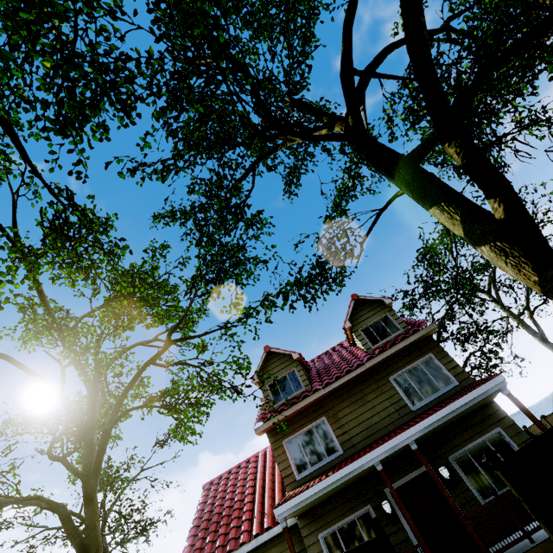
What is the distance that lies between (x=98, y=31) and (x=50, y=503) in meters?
15.1

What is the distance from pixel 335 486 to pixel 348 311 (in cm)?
700

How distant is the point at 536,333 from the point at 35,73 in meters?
43.8

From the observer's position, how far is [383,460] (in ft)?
28.0

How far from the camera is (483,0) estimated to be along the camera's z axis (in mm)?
8781

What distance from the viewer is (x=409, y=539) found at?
27.5ft

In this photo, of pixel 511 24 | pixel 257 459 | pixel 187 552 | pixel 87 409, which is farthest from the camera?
pixel 257 459

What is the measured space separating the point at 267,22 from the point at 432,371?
628 inches

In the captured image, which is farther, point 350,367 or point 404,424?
point 350,367

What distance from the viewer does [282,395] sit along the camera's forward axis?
1230cm

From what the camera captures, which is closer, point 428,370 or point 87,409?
point 428,370

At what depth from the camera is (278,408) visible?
39.2 ft

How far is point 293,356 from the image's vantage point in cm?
1288

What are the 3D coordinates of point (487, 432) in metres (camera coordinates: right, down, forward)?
(7.04, 5.20, 9.21)

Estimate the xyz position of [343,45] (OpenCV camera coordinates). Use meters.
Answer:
(1.69, -5.84, 6.98)

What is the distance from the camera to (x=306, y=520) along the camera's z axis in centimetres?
948

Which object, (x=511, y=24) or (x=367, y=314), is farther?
(x=367, y=314)

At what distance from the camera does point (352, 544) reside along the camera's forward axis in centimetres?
878

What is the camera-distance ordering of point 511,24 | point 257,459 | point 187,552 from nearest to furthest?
point 511,24
point 187,552
point 257,459

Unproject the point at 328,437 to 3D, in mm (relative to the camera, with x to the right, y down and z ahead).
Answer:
(2032, 6265, 10750)

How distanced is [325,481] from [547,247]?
27.3 ft

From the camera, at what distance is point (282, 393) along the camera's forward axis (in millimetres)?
12359

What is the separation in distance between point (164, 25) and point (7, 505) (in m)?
14.7
